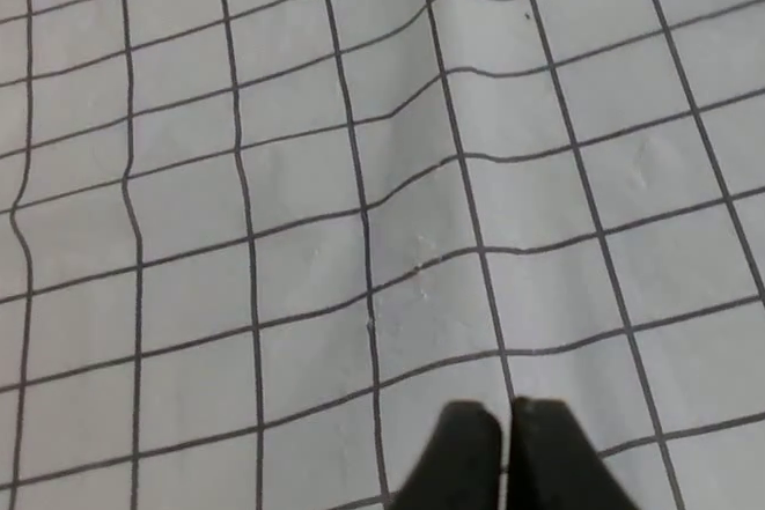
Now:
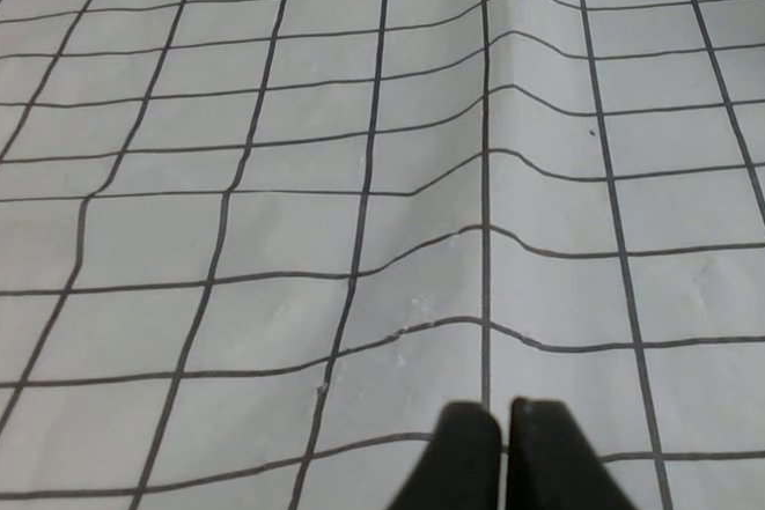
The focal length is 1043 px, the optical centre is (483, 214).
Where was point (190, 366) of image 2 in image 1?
[262, 316]
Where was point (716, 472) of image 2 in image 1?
[673, 336]
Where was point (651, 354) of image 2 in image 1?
[611, 239]
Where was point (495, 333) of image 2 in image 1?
[490, 256]
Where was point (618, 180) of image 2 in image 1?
[558, 67]
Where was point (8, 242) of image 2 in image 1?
[73, 231]
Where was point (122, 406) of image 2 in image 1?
[221, 359]
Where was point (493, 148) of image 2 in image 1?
[449, 68]
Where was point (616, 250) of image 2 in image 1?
[568, 142]
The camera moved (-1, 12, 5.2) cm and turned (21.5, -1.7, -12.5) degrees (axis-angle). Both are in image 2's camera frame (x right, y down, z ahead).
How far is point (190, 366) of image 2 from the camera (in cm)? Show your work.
Match in image 1: (262, 316)
Lens distortion: small
With the camera's turn undone = (262, 316) rotated by (-21.5, 1.7, 12.5) degrees = (208, 686)
Parallax in y = 686 − 366 = 320 px
Pixels from centre = 686 − 214 = 472 px
Depth = (focal length × move down − pixels from centre × move ahead) ÷ parallax = (1043 × 12 − 472 × 5.2) ÷ 320 = (12516 − 2454.4) ÷ 320 = 10061.6 ÷ 320 = 31.4 cm
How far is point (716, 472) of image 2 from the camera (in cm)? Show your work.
Match in image 1: (673, 336)
Lens distortion: small
With the camera's turn undone = (673, 336) rotated by (-21.5, 1.7, 12.5) degrees = (651, 822)
Parallax in y = 822 − 472 = 350 px
Pixels from centre = 822 − 214 = 608 px
Depth = (focal length × move down − pixels from centre × move ahead) ÷ parallax = (1043 × 12 − 608 × 5.2) ÷ 350 = (12516 − 3161.6) ÷ 350 = 9354.4 ÷ 350 = 26.7 cm
